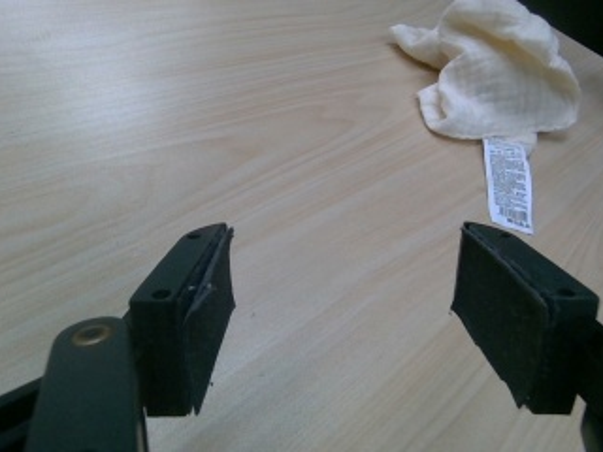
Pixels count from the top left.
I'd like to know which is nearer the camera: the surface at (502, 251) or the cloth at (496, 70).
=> The surface at (502, 251) is nearer.
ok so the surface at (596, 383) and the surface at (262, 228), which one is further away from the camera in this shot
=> That would be the surface at (262, 228).
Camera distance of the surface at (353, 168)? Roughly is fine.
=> Approximately 25 cm.
